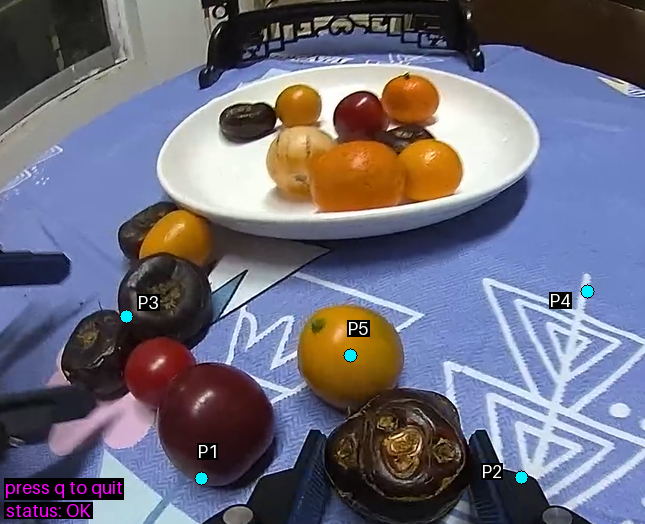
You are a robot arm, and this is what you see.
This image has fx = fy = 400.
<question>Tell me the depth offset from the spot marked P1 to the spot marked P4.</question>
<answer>2.1 inches</answer>
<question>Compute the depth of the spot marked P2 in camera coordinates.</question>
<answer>3.0 inches</answer>
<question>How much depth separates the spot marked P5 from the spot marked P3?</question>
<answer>1.4 inches</answer>
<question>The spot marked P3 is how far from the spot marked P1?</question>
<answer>3.1 inches</answer>
